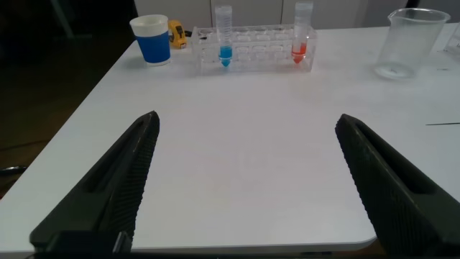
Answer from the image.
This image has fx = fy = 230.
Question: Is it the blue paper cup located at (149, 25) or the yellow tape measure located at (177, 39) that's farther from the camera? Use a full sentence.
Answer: In terms of distance to the camera, between the blue paper cup located at (149, 25) and the yellow tape measure located at (177, 39) the larger belongs to the yellow tape measure.

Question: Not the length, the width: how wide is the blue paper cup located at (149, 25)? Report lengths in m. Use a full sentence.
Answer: The estimated width of the blue paper cup located at (149, 25) is 0.062 m.

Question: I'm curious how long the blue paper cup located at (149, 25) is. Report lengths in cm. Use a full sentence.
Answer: From one end to the other, the blue paper cup located at (149, 25) is roughly 10.6 cm.

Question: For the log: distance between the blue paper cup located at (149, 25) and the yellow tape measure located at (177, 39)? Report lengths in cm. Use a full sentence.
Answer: The actual distance between the blue paper cup located at (149, 25) and the yellow tape measure located at (177, 39) is close to 13.2 cm.

